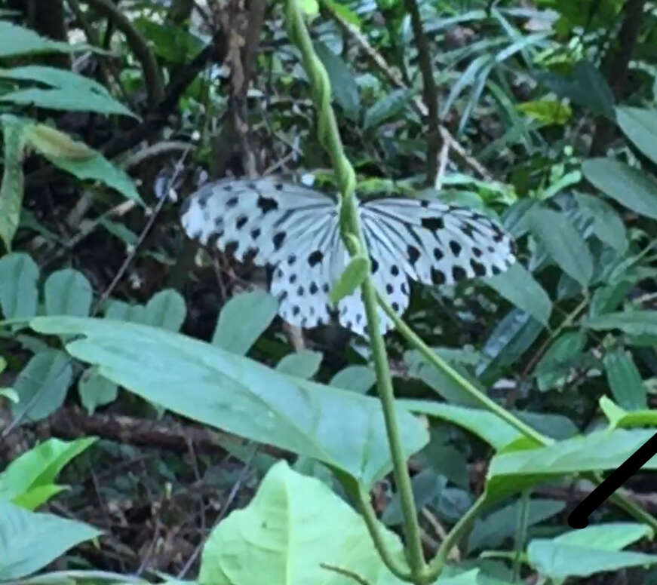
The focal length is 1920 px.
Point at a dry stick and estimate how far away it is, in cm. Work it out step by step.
Position in the image: (141, 238)
Edges: (93, 315), (188, 148)
Apparent span = sqrt((188 - 93)**2 + (315 - 148)**2) = 192 px
Physical span ~ 7.8 cm
Depth = focal length * physical span / apparent span = 1920 * 7.8 / 192 = 78.0 cm
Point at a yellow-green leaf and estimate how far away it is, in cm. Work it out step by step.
Position in the image: (56, 143)
Edges: (25, 131), (93, 157)
Apparent span = sqrt((93 - 25)**2 + (157 - 131)**2) = 73 px
Physical span ~ 2.5 cm
Depth = focal length * physical span / apparent span = 1920 * 2.5 / 73 = 65.8 cm
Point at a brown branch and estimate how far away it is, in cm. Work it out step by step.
Position in the image: (154, 116)
Edges: (26, 185), (225, 51)
Apparent span = sqrt((225 - 26)**2 + (185 - 51)**2) = 240 px
Physical span ~ 10.8 cm
Depth = focal length * physical span / apparent span = 1920 * 10.8 / 240 = 86.4 cm
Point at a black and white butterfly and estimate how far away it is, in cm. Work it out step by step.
Position in the image: (323, 252)
Edges: (183, 227), (514, 261)
Apparent span = sqrt((514 - 183)**2 + (261 - 227)**2) = 333 px
Physical span ~ 12.0 cm
Depth = focal length * physical span / apparent span = 1920 * 12.0 / 333 = 69.2 cm
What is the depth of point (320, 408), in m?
0.428
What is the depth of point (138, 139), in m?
0.871
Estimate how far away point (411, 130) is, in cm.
99.5
